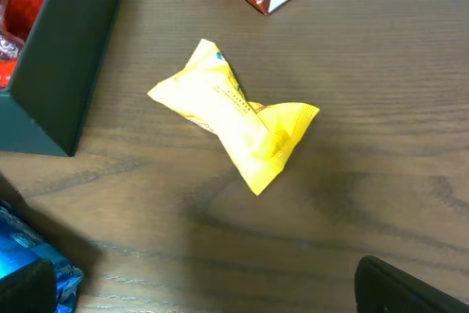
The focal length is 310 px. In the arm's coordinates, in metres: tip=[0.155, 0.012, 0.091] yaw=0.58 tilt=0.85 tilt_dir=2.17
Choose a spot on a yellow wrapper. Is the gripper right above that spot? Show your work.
Yellow wrapper: pixel (258, 130)
Spot straight below the gripper: (205, 293)
Error right in the image ≈ 0.033 m
Error up in the image ≈ 0.089 m
Image right, in the arm's axes = (cos(yaw), sin(yaw)) = (cos(0.58), sin(0.58)) = (0.836, 0.548)
Image up, in the arm's axes = (-sin(yaw), cos(yaw)) = (-0.548, 0.836)
Move = error right × image right + error up × image up = 0.033 × (0.836, 0.548) + 0.089 × (-0.548, 0.836) = (-0.021, 0.092) m
Goal = tip + move = (0.155, 0.012) + (-0.021, 0.092) = (0.134, 0.104) m
Distance to move = √((-0.021)² + 0.092²) = 0.094 m
Lined up (within 0.02 m)? 0.094 ≥ 0.02, so no
